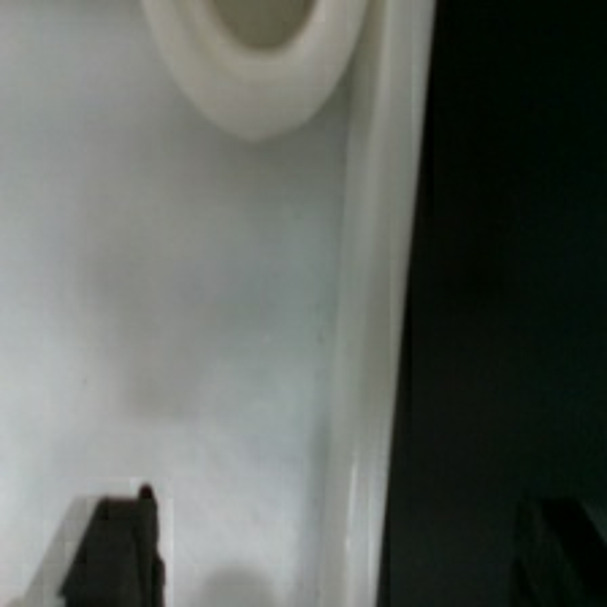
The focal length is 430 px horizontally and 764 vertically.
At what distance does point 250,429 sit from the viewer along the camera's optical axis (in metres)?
0.11

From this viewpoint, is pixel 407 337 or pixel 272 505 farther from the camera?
pixel 272 505

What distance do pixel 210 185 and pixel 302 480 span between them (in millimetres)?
48

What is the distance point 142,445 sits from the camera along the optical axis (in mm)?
104

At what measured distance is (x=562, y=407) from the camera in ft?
0.37

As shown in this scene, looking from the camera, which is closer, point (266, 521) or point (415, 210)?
point (415, 210)

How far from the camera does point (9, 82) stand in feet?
0.28

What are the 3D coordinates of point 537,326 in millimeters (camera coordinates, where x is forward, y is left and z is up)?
(107, -57, -4)

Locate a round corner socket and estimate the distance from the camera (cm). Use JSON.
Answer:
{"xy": [258, 55], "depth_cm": 8.8}

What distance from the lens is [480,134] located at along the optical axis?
95 millimetres

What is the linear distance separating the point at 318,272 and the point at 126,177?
4.3 centimetres

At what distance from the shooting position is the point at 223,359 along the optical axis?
10.1 cm

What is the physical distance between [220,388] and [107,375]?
2.6cm

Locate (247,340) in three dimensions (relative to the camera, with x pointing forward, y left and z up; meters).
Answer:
(0.101, 0.014, -0.006)

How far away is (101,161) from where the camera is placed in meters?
0.09

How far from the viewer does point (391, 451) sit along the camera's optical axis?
0.10 meters

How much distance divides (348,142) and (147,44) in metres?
0.04
